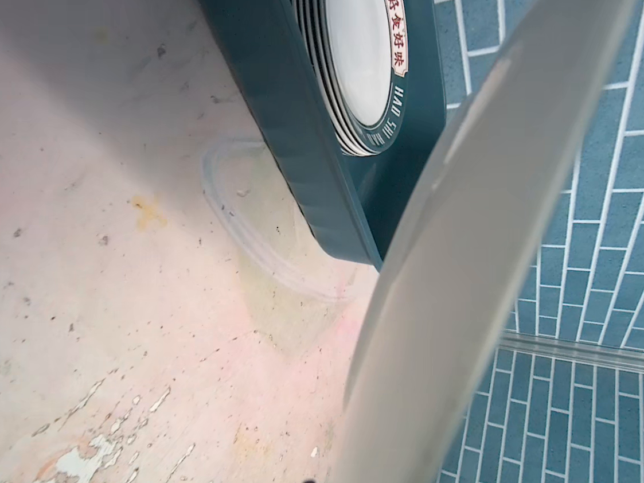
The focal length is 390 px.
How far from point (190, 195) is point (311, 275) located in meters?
0.154

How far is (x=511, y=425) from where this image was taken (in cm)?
85.4

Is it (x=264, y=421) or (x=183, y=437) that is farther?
(x=264, y=421)

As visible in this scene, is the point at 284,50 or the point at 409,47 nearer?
the point at 284,50

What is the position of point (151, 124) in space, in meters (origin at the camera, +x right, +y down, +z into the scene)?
(-0.095, -0.060, 0.221)

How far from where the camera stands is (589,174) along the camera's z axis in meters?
0.529

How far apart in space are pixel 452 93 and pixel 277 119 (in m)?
0.332

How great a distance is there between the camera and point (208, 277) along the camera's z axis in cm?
25.9

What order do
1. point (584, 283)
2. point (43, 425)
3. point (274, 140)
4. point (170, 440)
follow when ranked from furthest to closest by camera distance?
point (584, 283)
point (274, 140)
point (170, 440)
point (43, 425)

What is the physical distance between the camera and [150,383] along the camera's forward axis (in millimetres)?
224

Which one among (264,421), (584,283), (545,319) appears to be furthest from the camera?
(545,319)

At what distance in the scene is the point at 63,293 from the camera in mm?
184

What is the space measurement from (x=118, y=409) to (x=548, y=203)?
228 millimetres

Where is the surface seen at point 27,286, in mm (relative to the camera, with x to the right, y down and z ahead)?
(-131, 19, 172)

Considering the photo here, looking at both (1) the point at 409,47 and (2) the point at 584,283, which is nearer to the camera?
(1) the point at 409,47

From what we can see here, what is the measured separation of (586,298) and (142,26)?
2.754ft

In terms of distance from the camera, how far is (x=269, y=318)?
31.7 centimetres

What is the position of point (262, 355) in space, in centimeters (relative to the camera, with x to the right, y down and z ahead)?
(-4.8, 8.8, 30.9)

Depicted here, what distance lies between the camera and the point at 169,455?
237 millimetres

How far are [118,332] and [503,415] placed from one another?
0.920 meters

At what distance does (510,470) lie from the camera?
0.805m

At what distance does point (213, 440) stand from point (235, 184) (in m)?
0.170

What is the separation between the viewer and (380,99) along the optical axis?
356mm
